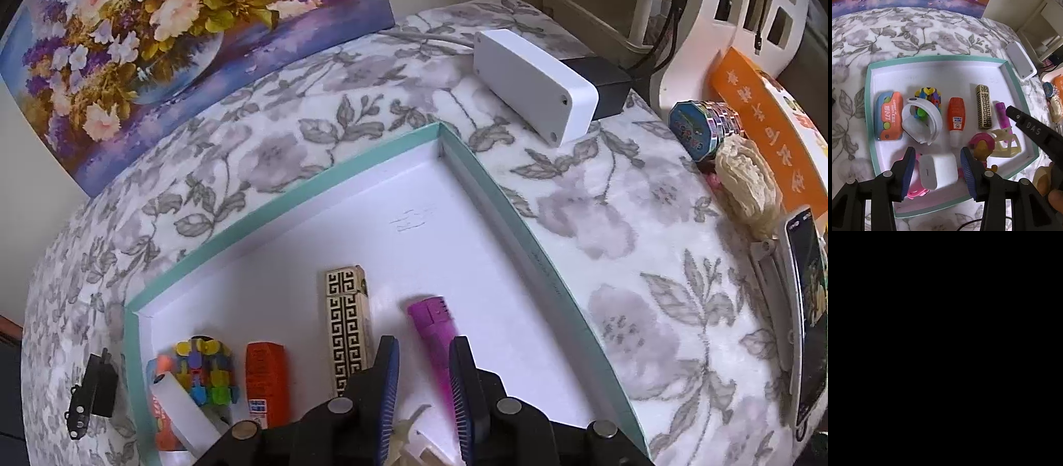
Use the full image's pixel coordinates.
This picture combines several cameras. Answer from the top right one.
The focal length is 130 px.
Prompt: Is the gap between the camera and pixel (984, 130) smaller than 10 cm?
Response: nope

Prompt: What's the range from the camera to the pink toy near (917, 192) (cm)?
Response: around 15 cm

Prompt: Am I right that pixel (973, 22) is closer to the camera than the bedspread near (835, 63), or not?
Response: nope

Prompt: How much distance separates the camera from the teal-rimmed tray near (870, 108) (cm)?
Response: around 15 cm

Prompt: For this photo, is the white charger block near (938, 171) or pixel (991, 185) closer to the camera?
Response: pixel (991, 185)

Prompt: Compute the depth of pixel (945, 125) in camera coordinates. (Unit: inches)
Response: around 8 in

